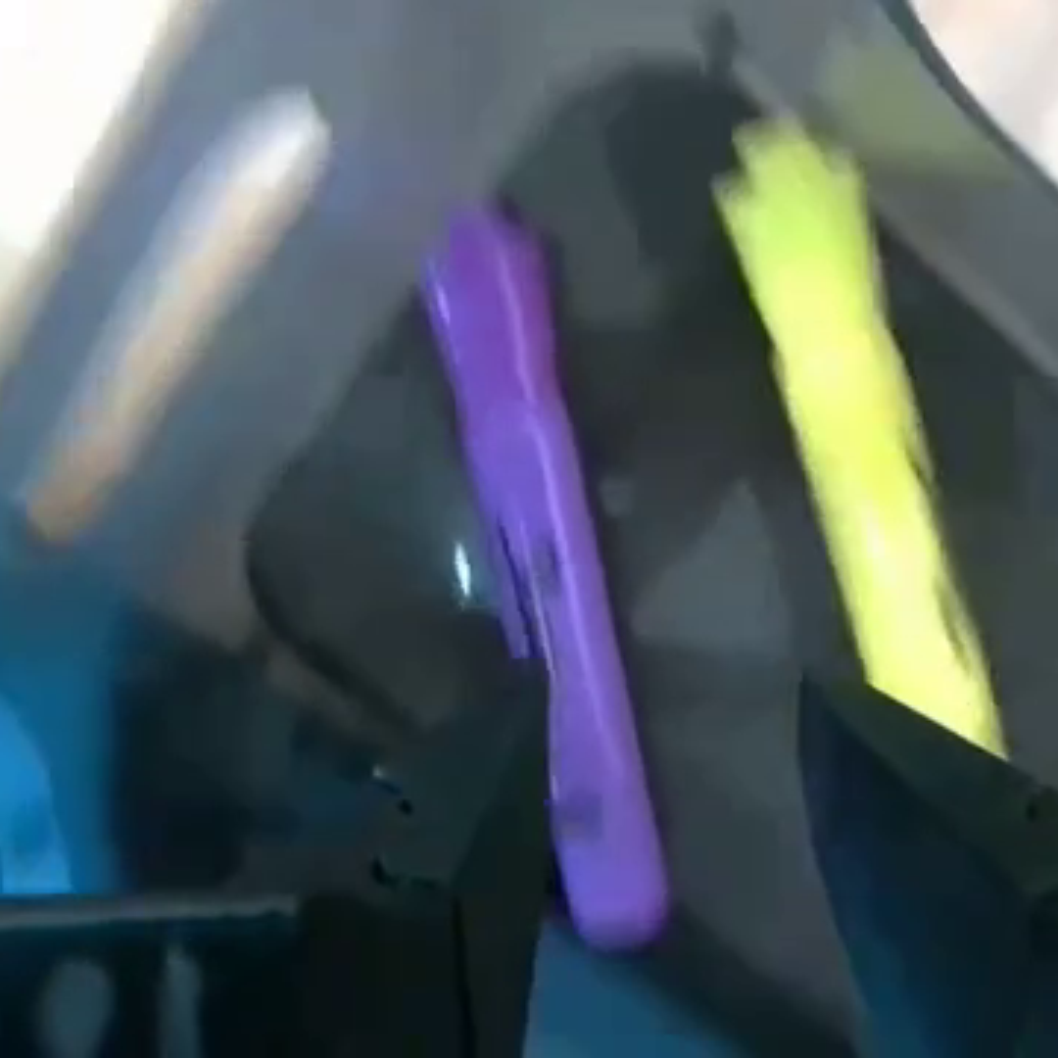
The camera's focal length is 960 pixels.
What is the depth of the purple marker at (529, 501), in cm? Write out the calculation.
Real size ≈ 12.0 cm
Opposite edges: (471, 213), (619, 945)
Size in pixels = √((619 - 471)² + (945 - 213)²) = 747 px
Depth = focal length × real size / size in pixels = 960 × 12.0 / 747 = 15.4 cm
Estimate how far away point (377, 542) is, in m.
0.16
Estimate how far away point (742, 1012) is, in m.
0.18
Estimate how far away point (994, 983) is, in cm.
6.5
